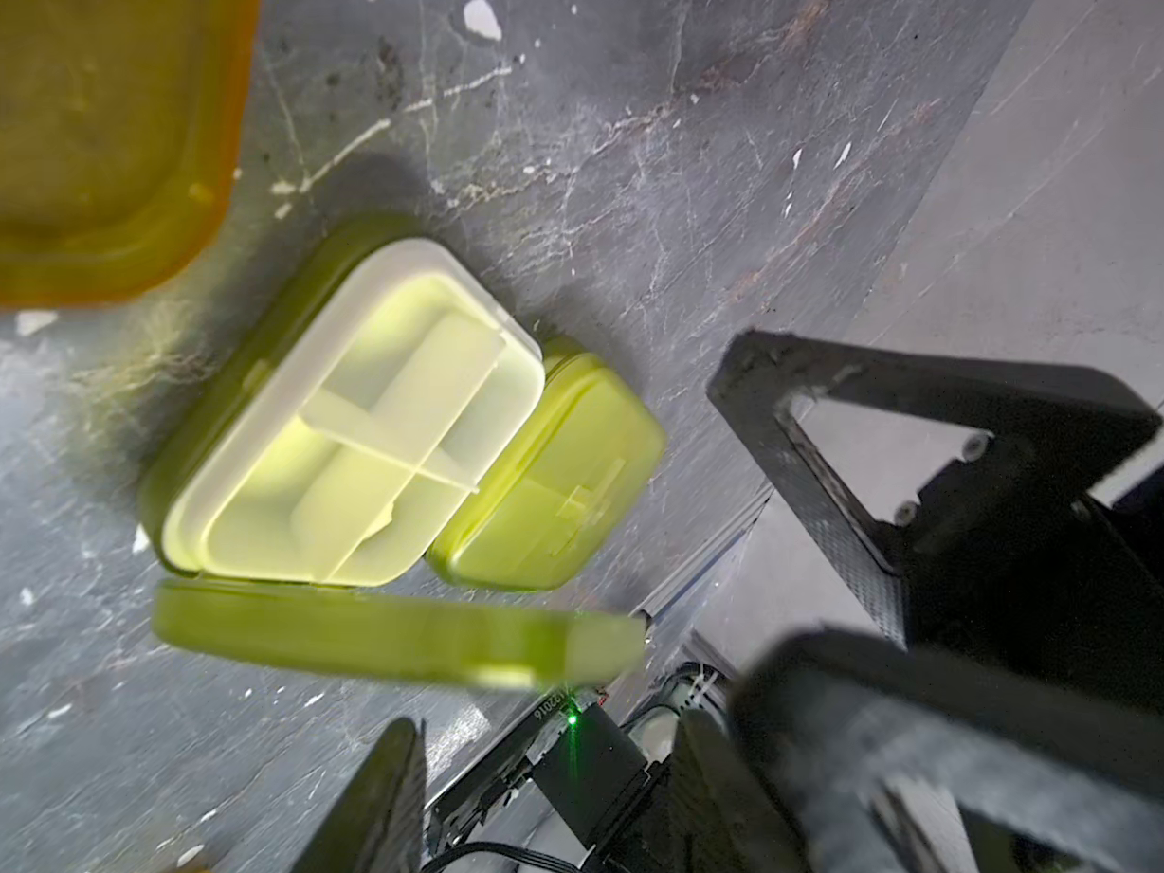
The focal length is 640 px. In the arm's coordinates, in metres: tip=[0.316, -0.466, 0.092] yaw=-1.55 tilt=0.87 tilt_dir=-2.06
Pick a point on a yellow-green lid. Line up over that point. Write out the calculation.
Yellow-green lid: pixel (573, 470)
Spot straight below the gripper: (341, 521)
Error right in the picture: about 0.062 m
Error up in the picture: about -0.043 m, after correcting for the viewing angle (in raw pixels, the point is above the landing spot)
Picture right, in the arm's axes = (cos(yaw), sin(yaw)) = (cos(-1.55), sin(-1.55)) = (0.021, -1.000)
Picture up, in the arm's axes = (-sin(yaw), cos(yaw)) = (1.000, 0.021)
Move = error right * picture right + error up * picture up = 0.062 * (0.021, -1.000) + (-0.043) * (1.000, 0.021) = (-0.042, -0.063) m
Goal = tip + move = (0.316, -0.466) + (-0.042, -0.063) = (0.274, -0.529) m
Distance to move = sqrt((-0.042)^2 + (-0.063)^2) = 0.076 m
Lined up before moving (within 0.02 m)? 0.076 >= 0.02, so no
